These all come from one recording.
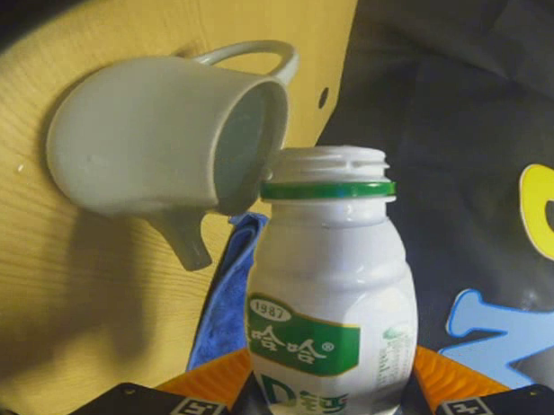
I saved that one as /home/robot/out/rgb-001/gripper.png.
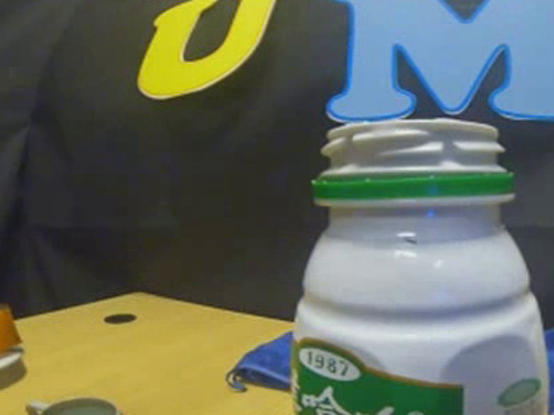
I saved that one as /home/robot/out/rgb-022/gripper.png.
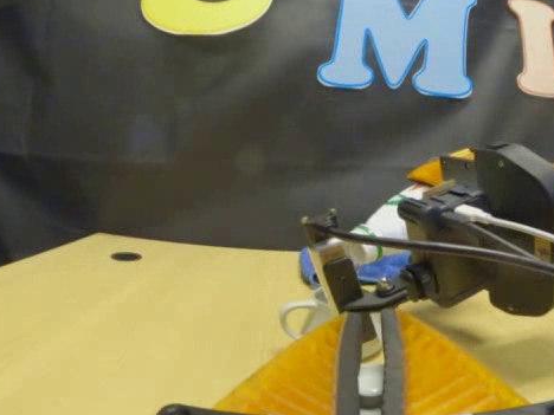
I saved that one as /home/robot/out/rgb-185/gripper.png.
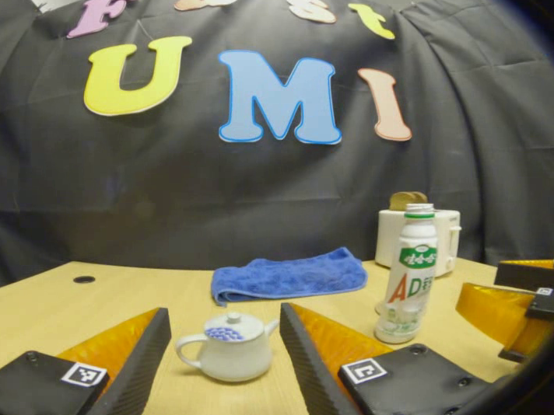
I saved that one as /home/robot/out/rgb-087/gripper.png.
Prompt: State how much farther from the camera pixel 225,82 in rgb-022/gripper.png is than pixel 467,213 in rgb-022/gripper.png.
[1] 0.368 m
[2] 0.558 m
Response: 2

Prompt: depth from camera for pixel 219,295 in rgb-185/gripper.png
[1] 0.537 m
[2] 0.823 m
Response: 1

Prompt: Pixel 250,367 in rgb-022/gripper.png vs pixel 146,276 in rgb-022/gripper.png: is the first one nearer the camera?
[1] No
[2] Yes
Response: 2

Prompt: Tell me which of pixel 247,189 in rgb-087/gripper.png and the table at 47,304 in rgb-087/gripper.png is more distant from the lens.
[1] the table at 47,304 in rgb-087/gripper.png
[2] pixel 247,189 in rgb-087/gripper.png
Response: 2

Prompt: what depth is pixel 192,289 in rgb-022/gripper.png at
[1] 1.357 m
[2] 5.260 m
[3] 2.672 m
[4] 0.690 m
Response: 4

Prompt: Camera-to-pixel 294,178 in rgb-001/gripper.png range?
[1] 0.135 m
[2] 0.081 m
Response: 2

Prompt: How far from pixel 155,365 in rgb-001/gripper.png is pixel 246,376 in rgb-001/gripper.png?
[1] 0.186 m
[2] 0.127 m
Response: 2

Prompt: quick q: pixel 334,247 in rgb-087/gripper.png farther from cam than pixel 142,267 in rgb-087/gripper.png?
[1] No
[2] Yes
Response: 2

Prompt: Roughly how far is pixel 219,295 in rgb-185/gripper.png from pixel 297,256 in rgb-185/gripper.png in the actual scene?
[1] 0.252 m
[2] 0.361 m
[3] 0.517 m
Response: 1

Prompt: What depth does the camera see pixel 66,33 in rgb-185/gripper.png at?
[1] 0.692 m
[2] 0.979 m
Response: 1

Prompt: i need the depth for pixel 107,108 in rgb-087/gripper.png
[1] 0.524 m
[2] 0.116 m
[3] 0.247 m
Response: 1

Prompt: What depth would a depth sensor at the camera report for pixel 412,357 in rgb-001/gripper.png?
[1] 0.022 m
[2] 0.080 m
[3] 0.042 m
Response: 2

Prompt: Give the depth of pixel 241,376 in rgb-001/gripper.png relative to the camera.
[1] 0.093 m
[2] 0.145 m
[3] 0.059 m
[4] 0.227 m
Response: 1

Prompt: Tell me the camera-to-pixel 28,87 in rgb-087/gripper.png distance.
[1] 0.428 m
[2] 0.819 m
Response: 1

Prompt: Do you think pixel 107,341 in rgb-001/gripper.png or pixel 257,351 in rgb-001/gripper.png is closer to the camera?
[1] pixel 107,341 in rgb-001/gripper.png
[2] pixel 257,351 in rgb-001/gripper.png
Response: 2

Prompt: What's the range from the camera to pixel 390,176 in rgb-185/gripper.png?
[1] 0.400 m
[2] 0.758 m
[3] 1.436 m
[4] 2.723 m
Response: 2

